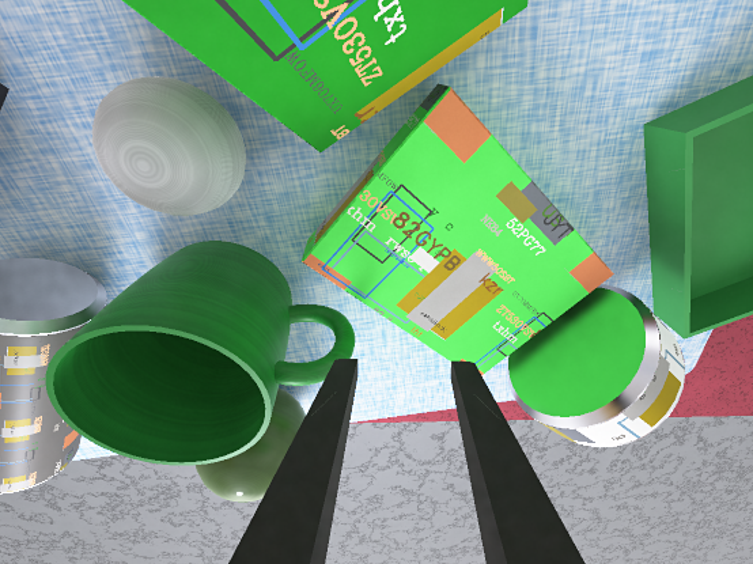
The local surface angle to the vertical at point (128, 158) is 80°.
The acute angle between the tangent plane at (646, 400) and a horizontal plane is 17°.
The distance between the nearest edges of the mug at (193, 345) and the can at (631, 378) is 3.9 inches.
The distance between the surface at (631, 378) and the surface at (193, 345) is 9.1 inches.
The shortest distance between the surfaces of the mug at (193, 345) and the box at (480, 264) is 0.5 inches.
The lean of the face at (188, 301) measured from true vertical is 1°.
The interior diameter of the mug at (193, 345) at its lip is 3.0 inches.
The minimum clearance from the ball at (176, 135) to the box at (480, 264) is 1.6 inches.
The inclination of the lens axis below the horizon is 59°.
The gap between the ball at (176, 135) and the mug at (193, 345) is 0.9 inches.
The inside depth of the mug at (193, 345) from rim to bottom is 2.8 inches.
